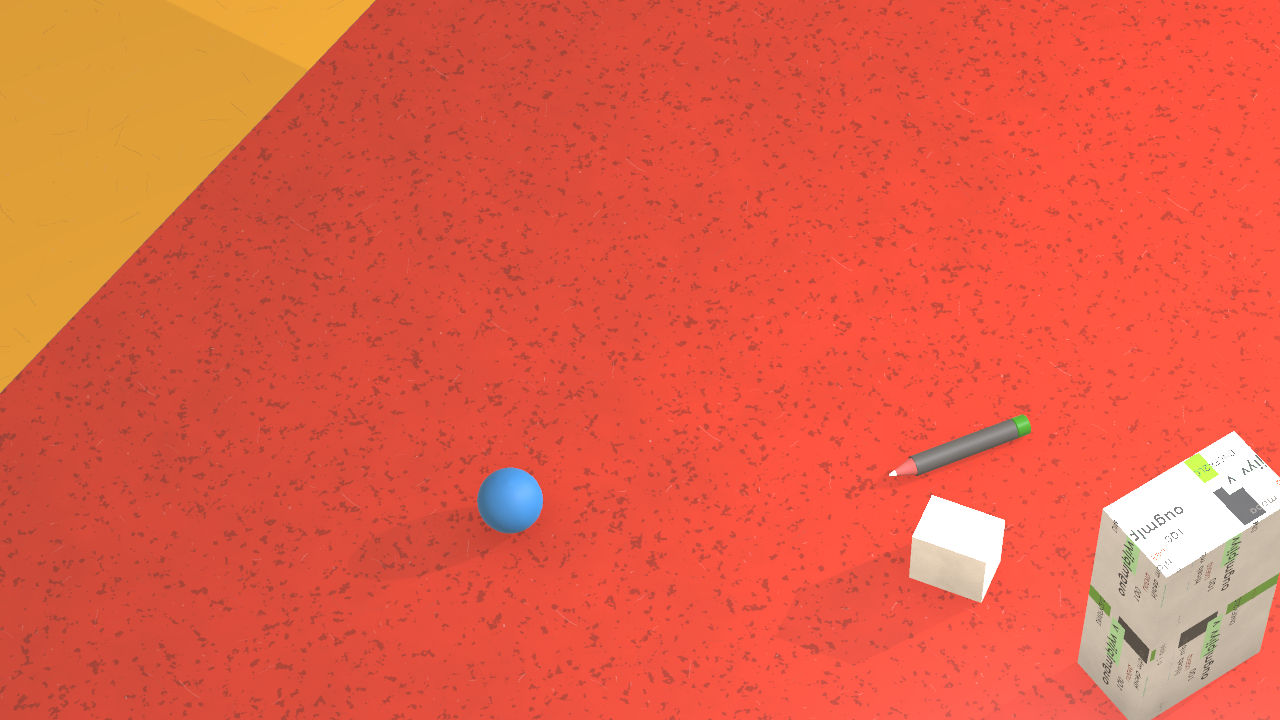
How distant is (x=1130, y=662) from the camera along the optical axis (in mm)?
1885

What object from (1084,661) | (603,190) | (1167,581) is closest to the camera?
(1167,581)

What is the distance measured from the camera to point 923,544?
1961mm

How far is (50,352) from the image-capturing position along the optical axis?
2126mm

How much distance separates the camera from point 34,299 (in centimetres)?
303.2

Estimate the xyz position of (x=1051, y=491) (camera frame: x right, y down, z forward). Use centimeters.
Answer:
(27.1, 8.6, 203.5)

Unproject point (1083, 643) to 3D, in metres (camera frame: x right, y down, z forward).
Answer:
(0.277, 0.177, 1.932)

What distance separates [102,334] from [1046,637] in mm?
679

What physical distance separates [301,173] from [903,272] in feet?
1.435

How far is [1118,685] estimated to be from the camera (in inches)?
75.45

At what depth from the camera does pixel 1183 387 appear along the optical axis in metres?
2.084

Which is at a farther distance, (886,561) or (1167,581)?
(886,561)

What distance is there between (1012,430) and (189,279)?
0.582m

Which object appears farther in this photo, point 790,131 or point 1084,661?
point 790,131

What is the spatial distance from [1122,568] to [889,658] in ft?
0.630

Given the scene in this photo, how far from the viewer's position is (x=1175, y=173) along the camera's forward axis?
2198mm

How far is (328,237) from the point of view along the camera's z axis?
2.182m
